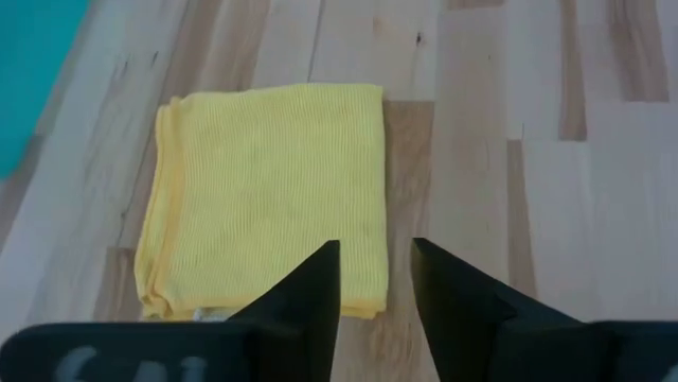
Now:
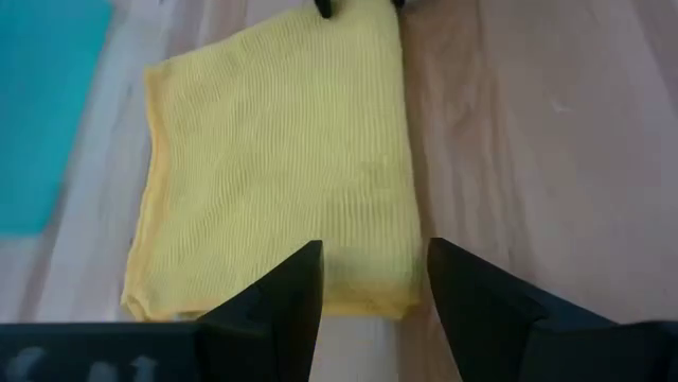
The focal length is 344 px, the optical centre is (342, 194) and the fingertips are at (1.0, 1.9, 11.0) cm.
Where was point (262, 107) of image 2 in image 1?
[274, 154]
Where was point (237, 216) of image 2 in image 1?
[252, 237]
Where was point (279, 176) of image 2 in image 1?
[288, 211]
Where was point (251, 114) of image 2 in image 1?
[265, 157]
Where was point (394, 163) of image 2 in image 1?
[376, 215]
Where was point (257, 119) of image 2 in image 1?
[270, 163]
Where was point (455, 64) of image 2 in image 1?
[409, 160]
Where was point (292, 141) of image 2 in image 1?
[300, 186]
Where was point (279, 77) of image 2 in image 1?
[289, 134]
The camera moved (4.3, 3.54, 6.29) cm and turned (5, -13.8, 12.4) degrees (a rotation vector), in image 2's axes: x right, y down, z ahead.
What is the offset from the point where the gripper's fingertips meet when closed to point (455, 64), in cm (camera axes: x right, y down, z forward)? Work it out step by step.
Match in image 1: (409, 160)
Lens distortion: small
Without the rotation = (409, 160) rotated by (-5, 13.8, -12.4) degrees = (493, 165)
Parallax in y = 165 - 64 = 101 px
Pixels from centre = 165 - 194 = -29 px
Depth = (focal length * move down - pixels from centre * move ahead) / parallax = (344 * 3.54 - (-29) * 6.29) / 101 = (1217.76 - (-182.41)) / 101 = 1400.17 / 101 = 13.9 cm
Right of the camera = (x - centre x) * depth / focal length = (455 - 342) * 13.9 / 344 = 4.6 cm
Down from the camera = (y - centre y) * depth / focal length = (64 - 194) * 13.9 / 344 = -5.3 cm
From the fingertips = (right, down, depth) - fingertips = (4.6, -5.3, 13.9) - (1.0, 1.9, 11.0) = (3.6, -7.2, 2.9) cm
Is that point where the fingertips would close? no
